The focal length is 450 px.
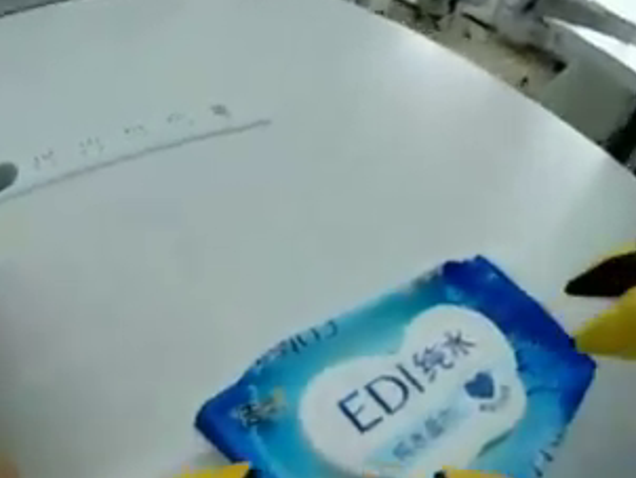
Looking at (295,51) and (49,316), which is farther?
(295,51)

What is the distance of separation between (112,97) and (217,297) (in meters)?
0.278

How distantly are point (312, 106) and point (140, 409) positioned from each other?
342 mm

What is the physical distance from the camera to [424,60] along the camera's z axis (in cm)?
63.9

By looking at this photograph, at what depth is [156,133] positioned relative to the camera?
1.201 feet

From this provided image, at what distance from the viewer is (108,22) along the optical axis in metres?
0.583

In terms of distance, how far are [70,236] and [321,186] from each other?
19.0 centimetres

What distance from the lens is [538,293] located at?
0.301m

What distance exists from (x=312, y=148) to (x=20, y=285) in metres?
0.260

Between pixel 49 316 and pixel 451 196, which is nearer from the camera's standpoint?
pixel 49 316

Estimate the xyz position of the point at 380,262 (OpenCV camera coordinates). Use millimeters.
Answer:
(42, 16, 296)

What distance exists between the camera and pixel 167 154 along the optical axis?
1.137 feet

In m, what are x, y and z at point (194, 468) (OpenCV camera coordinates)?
(-0.058, 0.103, 0.179)

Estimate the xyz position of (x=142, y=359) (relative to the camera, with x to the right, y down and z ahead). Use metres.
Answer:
(-0.093, 0.061, 0.215)

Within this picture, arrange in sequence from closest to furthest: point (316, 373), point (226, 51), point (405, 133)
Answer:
point (316, 373) → point (405, 133) → point (226, 51)

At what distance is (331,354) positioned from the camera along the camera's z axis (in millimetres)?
193

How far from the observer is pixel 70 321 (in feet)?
0.726

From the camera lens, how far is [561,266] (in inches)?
13.05

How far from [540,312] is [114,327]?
23.4cm

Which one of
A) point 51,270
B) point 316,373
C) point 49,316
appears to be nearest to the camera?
point 316,373

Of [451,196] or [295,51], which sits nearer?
[451,196]

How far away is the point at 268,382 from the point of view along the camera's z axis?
0.179 metres
